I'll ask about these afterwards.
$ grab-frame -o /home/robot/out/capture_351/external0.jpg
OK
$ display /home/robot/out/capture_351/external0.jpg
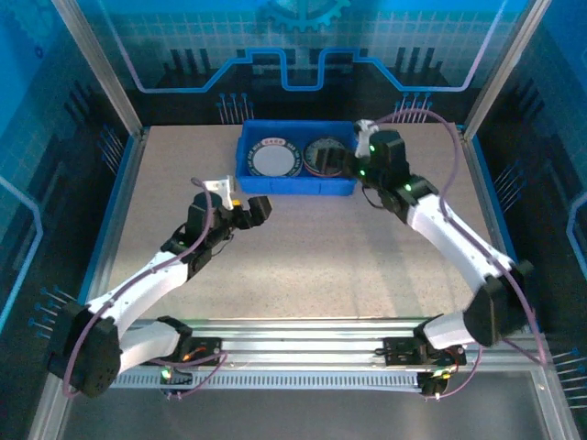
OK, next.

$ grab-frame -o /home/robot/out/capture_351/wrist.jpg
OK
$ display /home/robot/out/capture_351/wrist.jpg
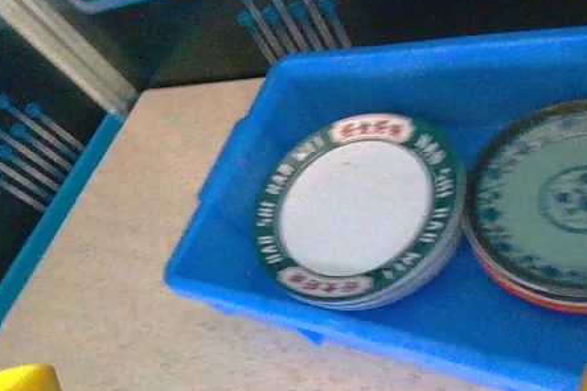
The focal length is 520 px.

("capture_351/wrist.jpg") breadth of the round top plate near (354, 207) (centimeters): 17.8
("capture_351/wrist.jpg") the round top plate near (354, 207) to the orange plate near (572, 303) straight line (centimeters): 18.7
